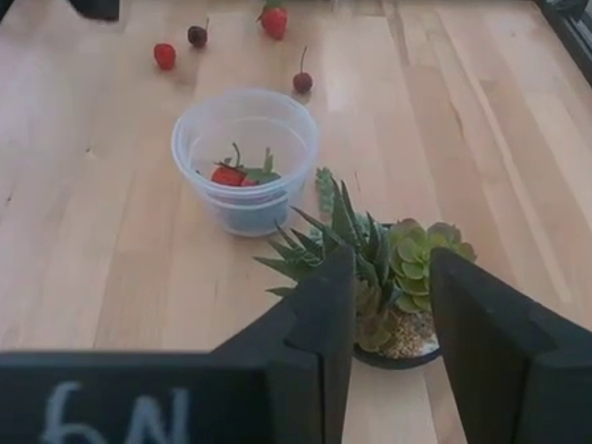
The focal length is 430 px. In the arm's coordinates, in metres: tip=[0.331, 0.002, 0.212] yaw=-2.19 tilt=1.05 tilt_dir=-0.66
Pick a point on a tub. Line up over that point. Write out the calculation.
Tub: at (243, 156)
Where the gripper would land: below the picture
Error right in the picture ≈ -0.092 m
Error up in the picture ≈ 0.218 m
Picture right, in the arm's axes = (cos(yaw), sin(yaw)) = (cos(-2.19), sin(-2.19)) = (-0.580, -0.814)
Picture up, in the arm's axes = (-sin(yaw), cos(yaw)) = (0.814, -0.580)
Move = error right * picture right + error up * picture up = -0.092 * (-0.580, -0.814) + 0.218 * (0.814, -0.580) = (0.231, -0.052) m
New position = tip + move = (0.331, 0.002) + (0.231, -0.052) = (0.562, -0.050) m
Length of the move = sqrt(0.231^2 + (-0.052)^2) = 0.237 m
Lined up already (within 0.02 m)? 0.237 >= 0.02, so no
